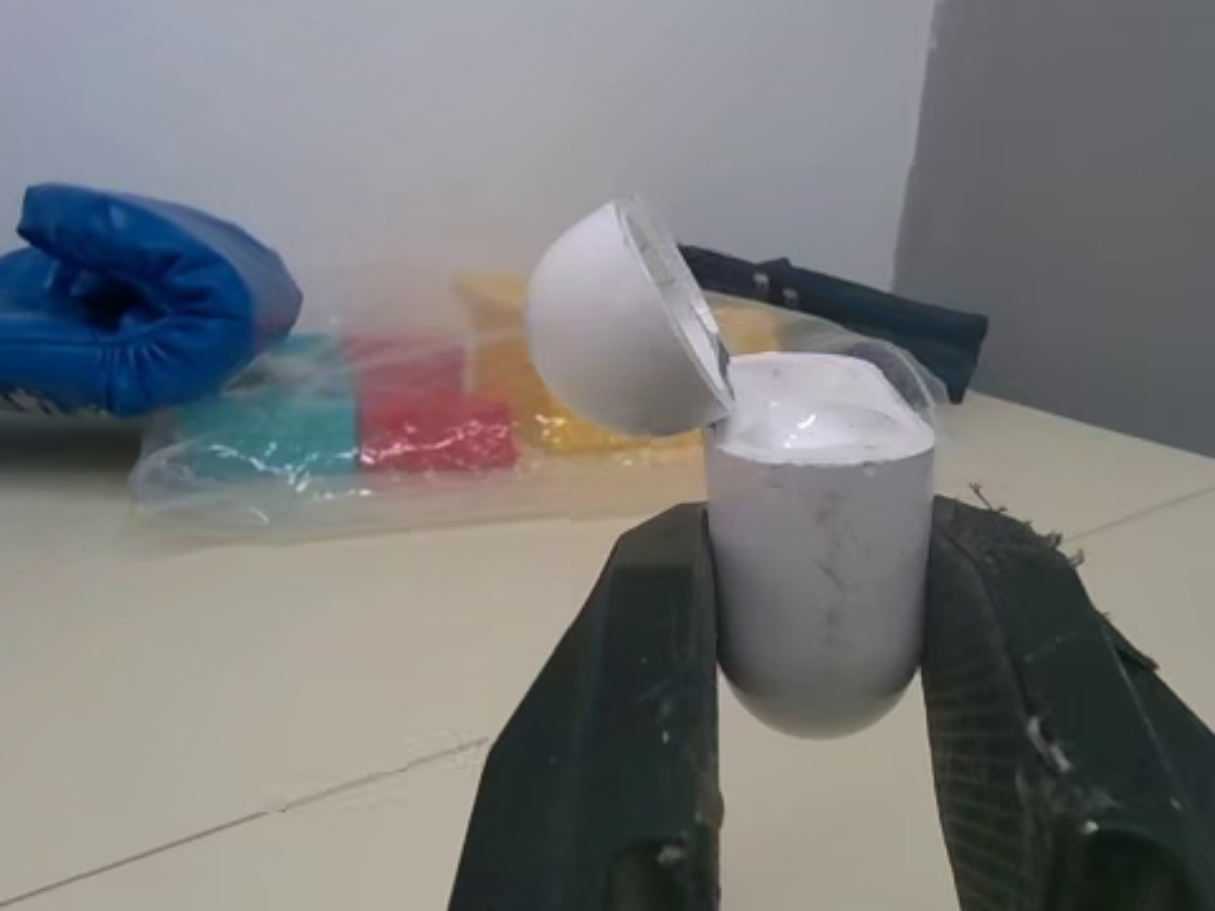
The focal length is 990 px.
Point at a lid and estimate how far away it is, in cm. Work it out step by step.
Location: (626, 347)
Endpoints: (569, 231), (670, 433)
Apparent span = √((670 − 569)² + (433 − 231)²) = 226 px
Physical span ≈ 1.9 cm
Distance from the camera = focal length × physical span ÷ apparent span = 990 × 1.9 ÷ 226 = 8.3 cm
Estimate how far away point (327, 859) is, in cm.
20.1
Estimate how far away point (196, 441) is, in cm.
38.7
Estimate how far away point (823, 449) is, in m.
0.080
